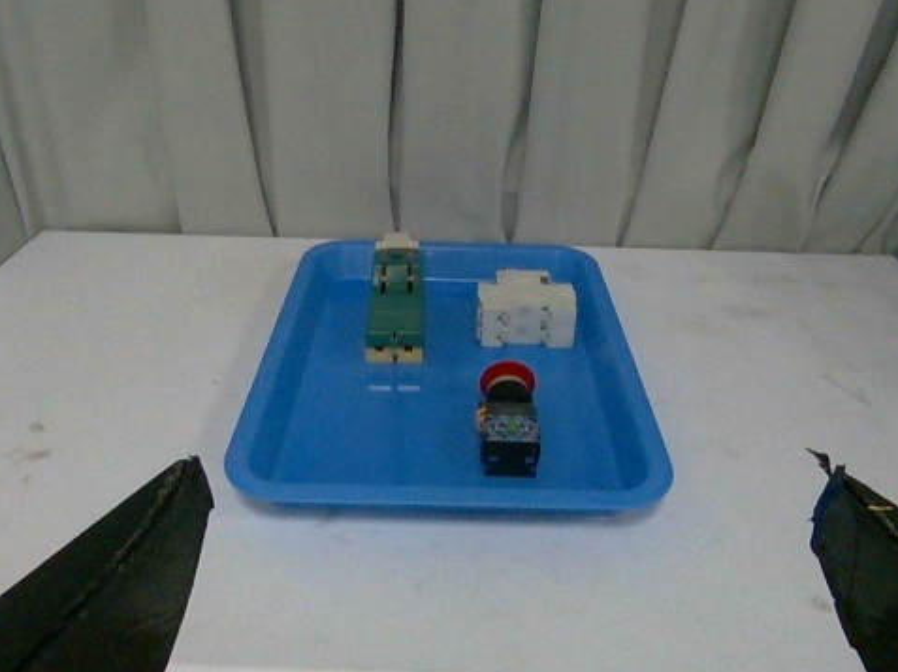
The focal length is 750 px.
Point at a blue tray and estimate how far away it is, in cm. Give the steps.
Pixel: (324, 447)
Opposite edges: (258, 370), (642, 384)
Size in the image = sqrt((642 - 258)^2 + (384 - 370)^2) = 384 px
True size ≈ 26.4 cm
Depth = focal length * true size / size in the image = 750 * 26.4 / 384 = 51.6 cm
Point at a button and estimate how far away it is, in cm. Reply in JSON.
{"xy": [509, 418], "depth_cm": 47.4}
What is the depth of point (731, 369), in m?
0.586
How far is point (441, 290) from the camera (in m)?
0.683
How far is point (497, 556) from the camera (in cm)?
42.5
